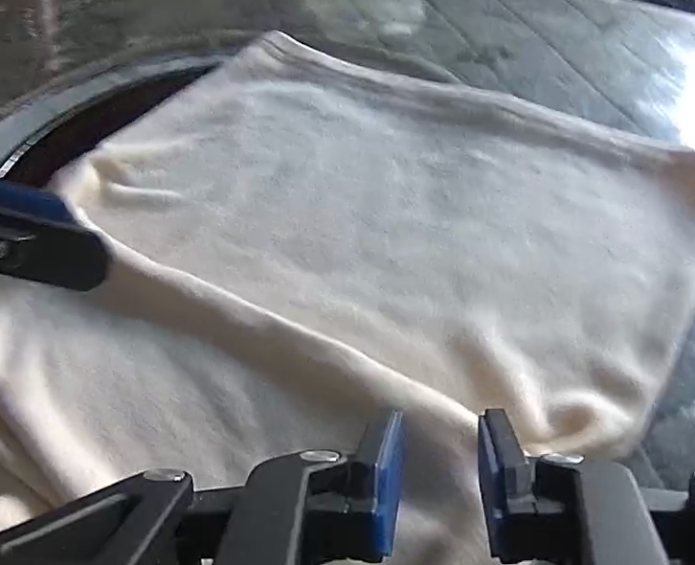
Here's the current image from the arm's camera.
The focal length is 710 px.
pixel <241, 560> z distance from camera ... 72 mm.
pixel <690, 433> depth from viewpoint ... 200 mm.
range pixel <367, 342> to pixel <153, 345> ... 71 mm.
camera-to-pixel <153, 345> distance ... 230 mm.
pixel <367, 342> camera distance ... 236 mm.
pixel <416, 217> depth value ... 289 mm.
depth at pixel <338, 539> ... 92 mm.
